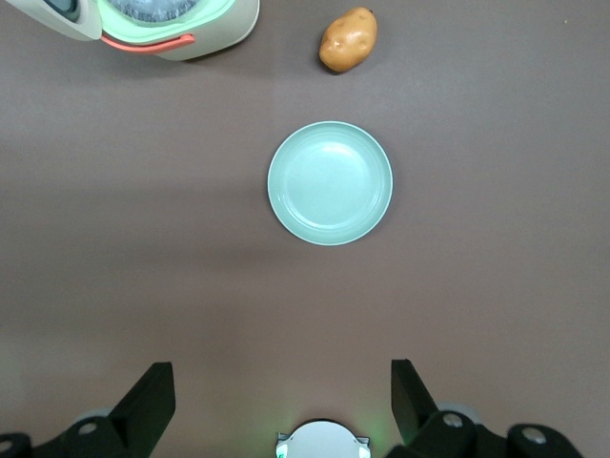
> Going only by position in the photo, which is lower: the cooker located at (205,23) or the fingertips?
the fingertips
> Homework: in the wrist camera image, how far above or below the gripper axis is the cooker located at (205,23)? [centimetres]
25.8 up
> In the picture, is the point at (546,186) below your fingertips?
no
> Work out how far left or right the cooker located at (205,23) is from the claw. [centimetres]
11.4 to the left
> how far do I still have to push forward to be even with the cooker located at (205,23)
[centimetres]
30.7
